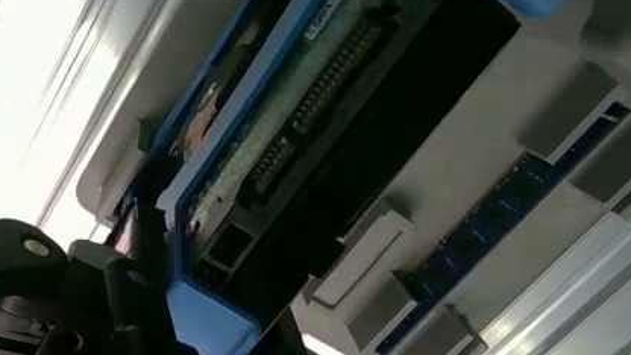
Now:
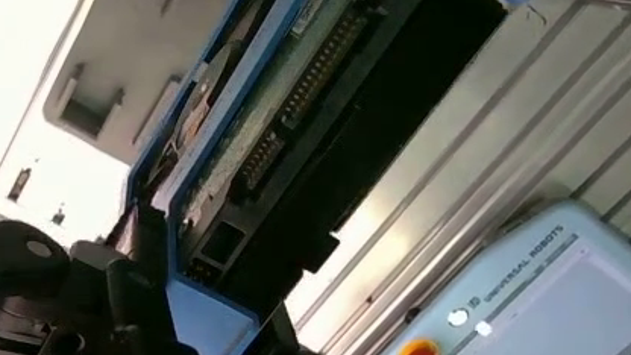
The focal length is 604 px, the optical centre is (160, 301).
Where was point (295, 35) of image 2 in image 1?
moved
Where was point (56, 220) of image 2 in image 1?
hidden
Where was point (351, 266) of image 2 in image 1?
out of view
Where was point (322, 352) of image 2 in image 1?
out of view
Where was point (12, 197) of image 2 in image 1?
hidden
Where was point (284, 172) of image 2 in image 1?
moved
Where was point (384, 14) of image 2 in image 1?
moved
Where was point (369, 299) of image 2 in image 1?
out of view
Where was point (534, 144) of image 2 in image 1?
out of view
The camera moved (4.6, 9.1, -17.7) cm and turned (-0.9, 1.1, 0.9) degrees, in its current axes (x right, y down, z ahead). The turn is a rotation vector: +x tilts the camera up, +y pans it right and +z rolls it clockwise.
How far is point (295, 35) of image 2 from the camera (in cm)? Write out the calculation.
In image 1: it moved, so can't triangulate
Depth by eye ≈ 12.8 cm
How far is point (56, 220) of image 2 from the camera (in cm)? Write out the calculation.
In image 1: hidden, so can't triangulate
Depth by eye ≈ 50.0 cm
